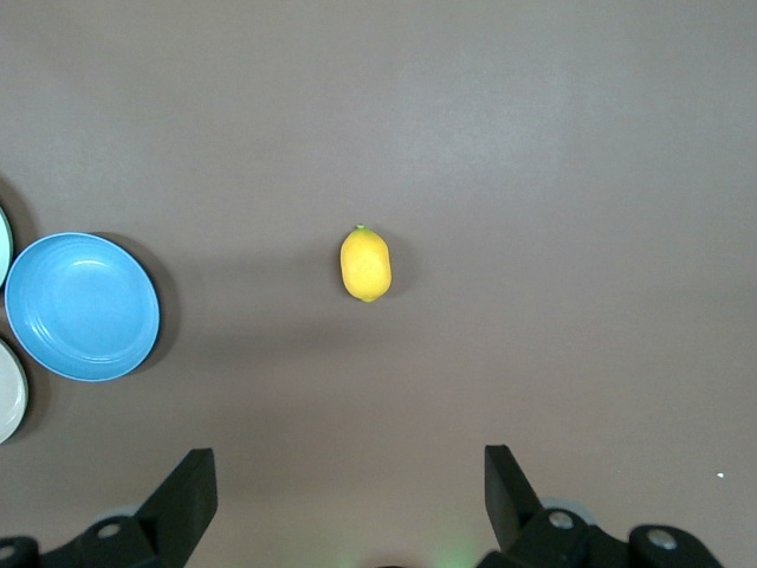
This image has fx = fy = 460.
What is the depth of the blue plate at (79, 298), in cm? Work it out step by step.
True size ~ 19.9 cm
Edge pixels: (25, 249), (139, 363)
Apparent size = sqrt((139 - 25)**2 + (363 - 249)**2) = 161 px
Depth = focal length * true size / apparent size = 460 * 19.9 / 161 = 56.9 cm
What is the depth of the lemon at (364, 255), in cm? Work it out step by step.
True size ~ 9.2 cm
Edge pixels: (361, 225), (369, 301)
Apparent size = sqrt((369 - 361)**2 + (301 - 225)**2) = 76 px
Depth = focal length * true size / apparent size = 460 * 9.2 / 76 = 55.7 cm
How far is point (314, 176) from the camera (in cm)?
56.8
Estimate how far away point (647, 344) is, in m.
0.604
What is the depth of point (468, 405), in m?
0.626
